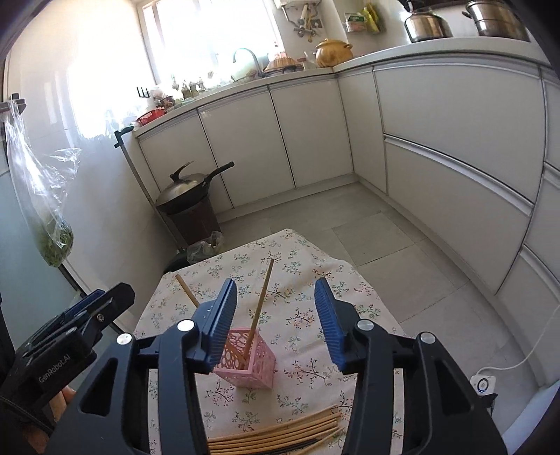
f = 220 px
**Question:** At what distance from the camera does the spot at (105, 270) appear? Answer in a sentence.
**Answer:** It's roughly 58.0 centimetres from the lens.

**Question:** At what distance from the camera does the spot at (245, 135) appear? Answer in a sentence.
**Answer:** It's roughly 110.7 centimetres from the lens.

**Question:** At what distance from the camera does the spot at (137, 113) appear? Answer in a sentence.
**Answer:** It's roughly 100.7 centimetres from the lens.

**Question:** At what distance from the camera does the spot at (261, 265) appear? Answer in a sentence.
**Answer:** It's roughly 55.0 centimetres from the lens.

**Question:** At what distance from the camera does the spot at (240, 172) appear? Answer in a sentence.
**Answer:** It's roughly 121.8 centimetres from the lens.

